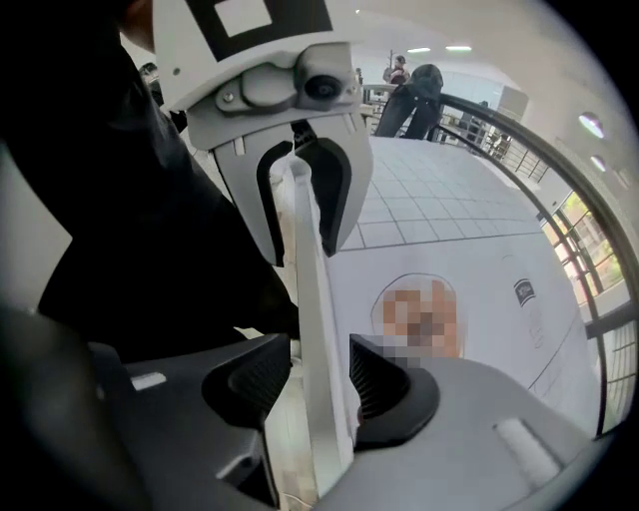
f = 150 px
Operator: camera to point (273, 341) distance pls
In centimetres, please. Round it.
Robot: 6 centimetres
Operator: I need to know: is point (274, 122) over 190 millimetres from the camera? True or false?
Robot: false
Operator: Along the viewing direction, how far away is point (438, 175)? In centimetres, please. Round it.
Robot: 33 centimetres
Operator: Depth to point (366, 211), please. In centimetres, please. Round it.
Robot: 26 centimetres
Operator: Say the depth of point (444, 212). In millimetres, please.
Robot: 251 millimetres
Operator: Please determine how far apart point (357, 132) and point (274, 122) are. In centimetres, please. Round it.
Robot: 7 centimetres
